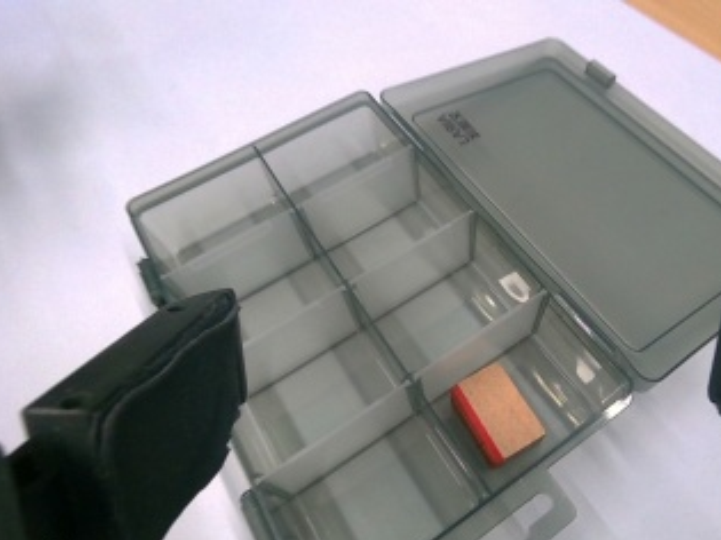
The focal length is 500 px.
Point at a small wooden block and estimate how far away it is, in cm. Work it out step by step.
Pixel: (490, 406)
Opposite edges: (470, 375), (519, 450)
Apparent size = sqrt((519 - 470)**2 + (450 - 375)**2) = 90 px
True size ~ 3.4 cm
Depth = focal length * true size / apparent size = 500 * 3.4 / 90 = 18.9 cm
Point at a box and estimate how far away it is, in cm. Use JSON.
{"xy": [477, 223], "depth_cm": 22.2}
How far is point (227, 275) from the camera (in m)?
0.23
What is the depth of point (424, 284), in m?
0.24
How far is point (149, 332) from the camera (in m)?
0.07
